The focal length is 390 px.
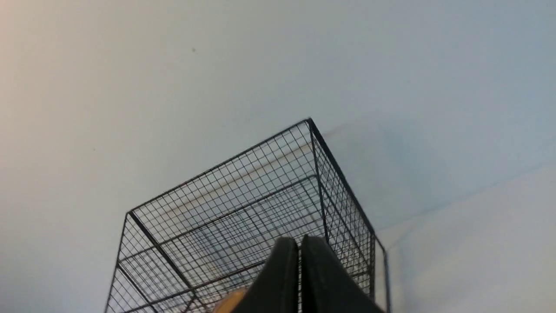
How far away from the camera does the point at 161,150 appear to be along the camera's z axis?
0.68 metres

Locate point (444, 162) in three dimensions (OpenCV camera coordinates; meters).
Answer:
(0.242, -0.001, 0.604)

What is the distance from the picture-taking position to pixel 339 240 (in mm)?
559

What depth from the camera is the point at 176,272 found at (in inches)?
30.60

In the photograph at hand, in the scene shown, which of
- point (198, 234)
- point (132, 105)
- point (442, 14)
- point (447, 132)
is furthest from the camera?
point (198, 234)

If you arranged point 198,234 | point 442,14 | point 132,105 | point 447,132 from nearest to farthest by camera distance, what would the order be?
point 442,14, point 447,132, point 132,105, point 198,234

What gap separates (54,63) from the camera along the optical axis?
635 millimetres

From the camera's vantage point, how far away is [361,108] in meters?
0.59

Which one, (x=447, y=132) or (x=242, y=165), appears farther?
(x=242, y=165)

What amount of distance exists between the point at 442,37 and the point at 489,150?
18.4cm

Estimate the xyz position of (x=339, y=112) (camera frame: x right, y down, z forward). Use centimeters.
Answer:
(8.1, -7.7, 59.7)

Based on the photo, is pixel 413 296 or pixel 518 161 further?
pixel 518 161

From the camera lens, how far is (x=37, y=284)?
35.29 inches

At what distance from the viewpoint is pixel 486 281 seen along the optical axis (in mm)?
475

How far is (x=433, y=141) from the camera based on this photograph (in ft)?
1.94

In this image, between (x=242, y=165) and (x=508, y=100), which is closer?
(x=508, y=100)

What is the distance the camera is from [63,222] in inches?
31.14

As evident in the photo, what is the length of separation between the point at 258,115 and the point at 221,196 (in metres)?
0.17

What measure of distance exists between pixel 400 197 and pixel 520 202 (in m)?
0.17

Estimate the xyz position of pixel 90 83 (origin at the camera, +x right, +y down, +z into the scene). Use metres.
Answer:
(-0.317, -0.130, 0.641)

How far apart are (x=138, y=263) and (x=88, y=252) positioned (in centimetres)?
11.7

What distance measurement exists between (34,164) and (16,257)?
0.27m

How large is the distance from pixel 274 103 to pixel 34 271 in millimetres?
688
